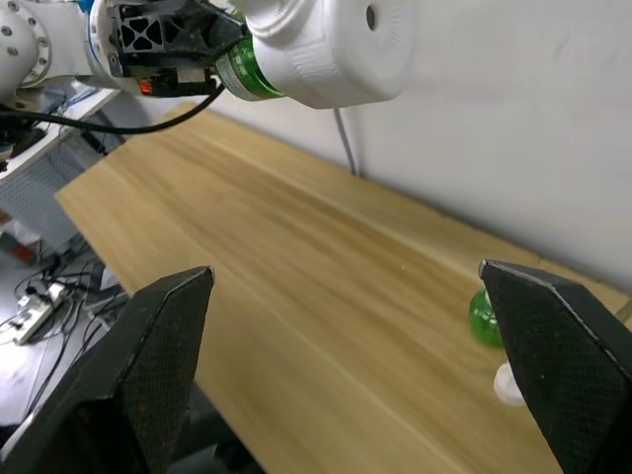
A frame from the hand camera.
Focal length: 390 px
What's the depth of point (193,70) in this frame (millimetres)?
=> 218 millimetres
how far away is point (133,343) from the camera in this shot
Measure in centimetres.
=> 6.4 centimetres
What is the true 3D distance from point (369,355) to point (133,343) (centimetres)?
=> 29.2 centimetres
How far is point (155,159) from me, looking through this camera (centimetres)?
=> 64.1 centimetres
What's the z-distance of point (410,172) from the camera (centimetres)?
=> 42.3 centimetres
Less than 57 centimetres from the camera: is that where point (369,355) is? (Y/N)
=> Y
